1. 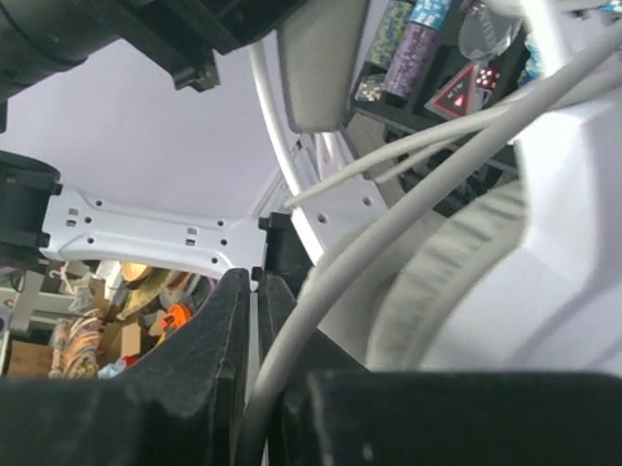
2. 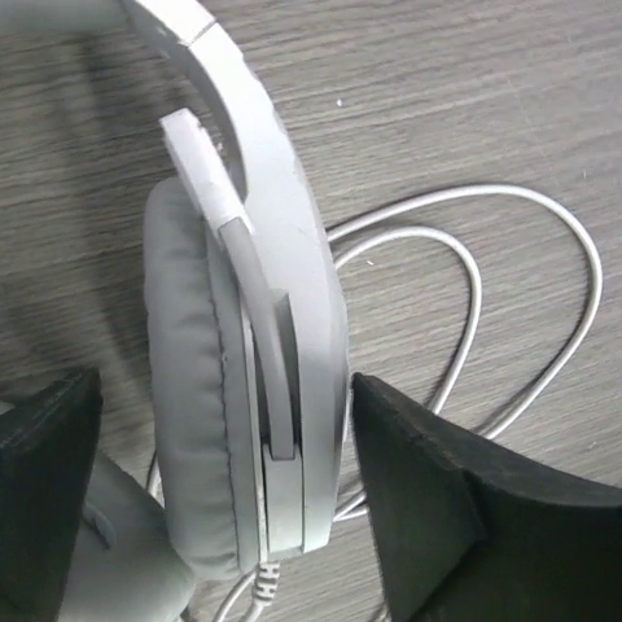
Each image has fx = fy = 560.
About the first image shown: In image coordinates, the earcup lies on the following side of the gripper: right.
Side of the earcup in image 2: left.
